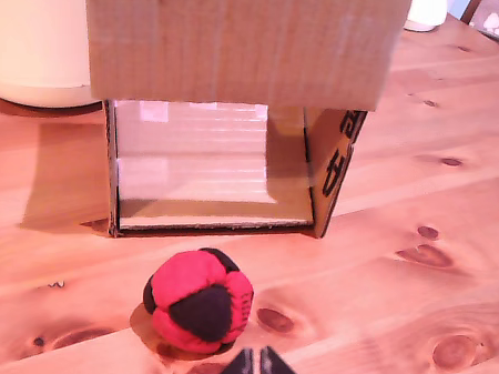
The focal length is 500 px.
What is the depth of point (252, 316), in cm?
30.2
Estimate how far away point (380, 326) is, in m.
0.31
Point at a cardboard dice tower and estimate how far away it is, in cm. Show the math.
Position in the image: (246, 84)
Edges: (104, 109), (374, 109)
Span in pixels = 374 - 104 = 270 px
Actual span ~ 14.9 cm
Depth = focal length * actual span / span in pixels = 500 * 14.9 / 270 = 27.6 cm
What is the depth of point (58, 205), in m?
0.35
